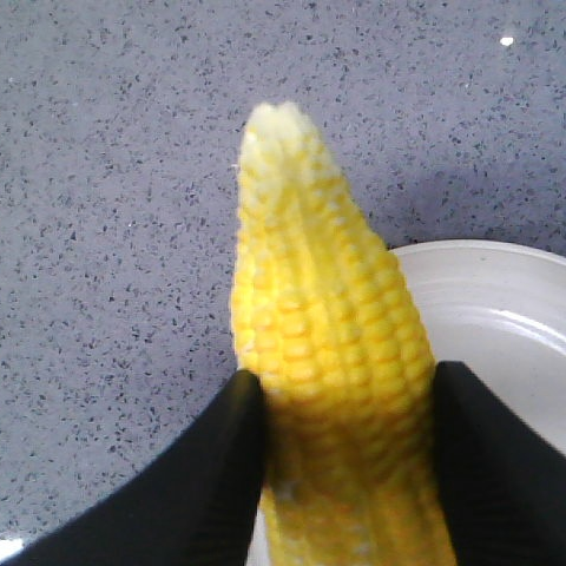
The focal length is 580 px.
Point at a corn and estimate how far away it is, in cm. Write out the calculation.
Pixel: (327, 324)
Edge pixels: (235, 348), (424, 328)
Apparent size = √((424 - 235)² + (348 - 328)²) = 190 px
True size ≈ 3.7 cm
Distance = focal length · true size / apparent size = 580 · 3.7 / 190 = 11.3 cm
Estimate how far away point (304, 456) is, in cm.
10.5
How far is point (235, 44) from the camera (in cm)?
28.8
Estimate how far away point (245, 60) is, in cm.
28.5
